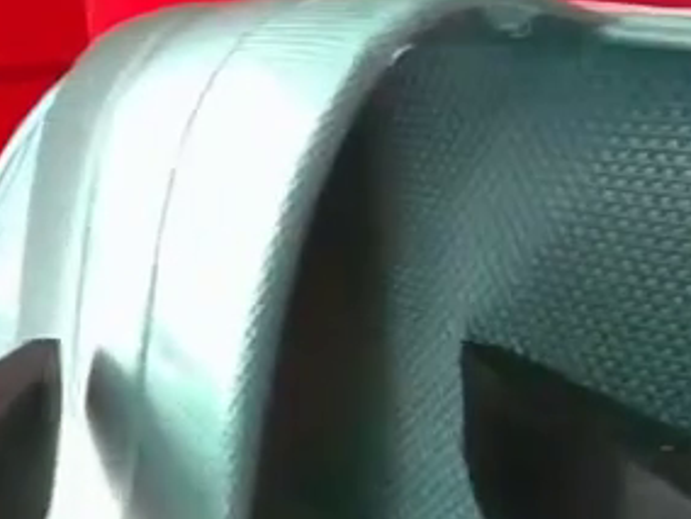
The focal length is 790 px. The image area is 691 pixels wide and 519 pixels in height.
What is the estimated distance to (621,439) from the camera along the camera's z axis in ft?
0.267

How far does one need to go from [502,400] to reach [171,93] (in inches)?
2.22

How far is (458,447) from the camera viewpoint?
122mm

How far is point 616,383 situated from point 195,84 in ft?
0.212

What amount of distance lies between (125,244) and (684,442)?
67 millimetres

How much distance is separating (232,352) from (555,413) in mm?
35

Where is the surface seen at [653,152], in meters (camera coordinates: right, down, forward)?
(0.036, -0.013, 0.101)

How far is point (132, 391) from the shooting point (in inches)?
3.83

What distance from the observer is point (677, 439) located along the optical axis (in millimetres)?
83

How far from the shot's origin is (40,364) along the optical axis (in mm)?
91

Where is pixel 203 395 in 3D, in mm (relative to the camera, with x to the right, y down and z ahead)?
(-16, 16, 89)

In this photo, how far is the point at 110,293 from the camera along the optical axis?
0.103 metres

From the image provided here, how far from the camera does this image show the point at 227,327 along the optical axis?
8.8 cm

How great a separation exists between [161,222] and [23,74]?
132 mm

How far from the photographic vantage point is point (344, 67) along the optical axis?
88 mm

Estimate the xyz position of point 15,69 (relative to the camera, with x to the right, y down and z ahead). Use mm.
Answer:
(-89, -51, 199)

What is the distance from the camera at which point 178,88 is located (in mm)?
101
